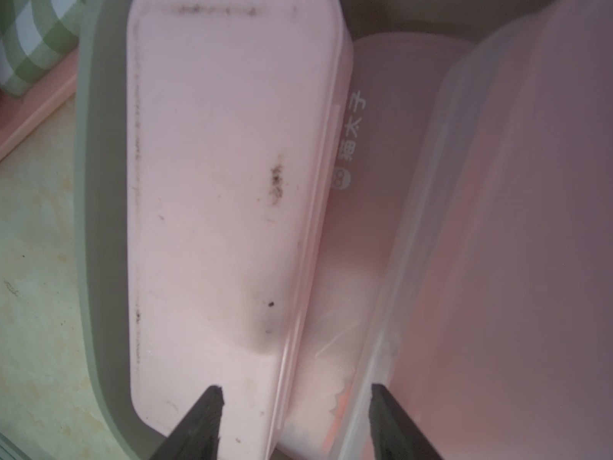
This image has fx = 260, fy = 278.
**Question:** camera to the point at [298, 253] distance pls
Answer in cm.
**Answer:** Depth: 9.6 cm.

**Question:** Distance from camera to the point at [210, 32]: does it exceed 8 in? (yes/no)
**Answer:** No.

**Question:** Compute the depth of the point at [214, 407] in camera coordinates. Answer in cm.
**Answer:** Maybe 8.0 cm.

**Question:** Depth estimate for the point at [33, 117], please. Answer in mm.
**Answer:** Somewhere near 217 mm.

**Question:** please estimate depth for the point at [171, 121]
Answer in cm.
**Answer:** Maybe 9.8 cm.

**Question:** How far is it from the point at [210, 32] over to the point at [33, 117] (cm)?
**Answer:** I get 24.0 cm.

